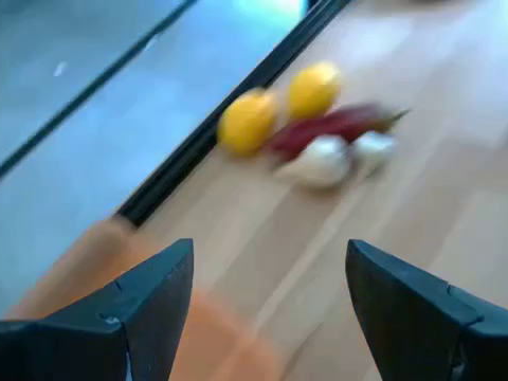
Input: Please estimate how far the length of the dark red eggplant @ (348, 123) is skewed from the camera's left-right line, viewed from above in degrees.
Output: 16
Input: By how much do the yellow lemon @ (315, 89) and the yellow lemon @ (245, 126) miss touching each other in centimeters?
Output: 1.3
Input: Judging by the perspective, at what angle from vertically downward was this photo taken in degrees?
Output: 28
